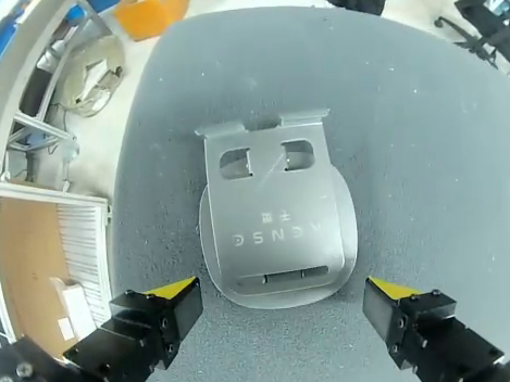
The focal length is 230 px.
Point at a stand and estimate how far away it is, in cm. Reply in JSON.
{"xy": [272, 229], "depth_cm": 10.4}
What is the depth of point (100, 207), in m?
0.757
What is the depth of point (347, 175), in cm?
12.9
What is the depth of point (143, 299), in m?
0.072
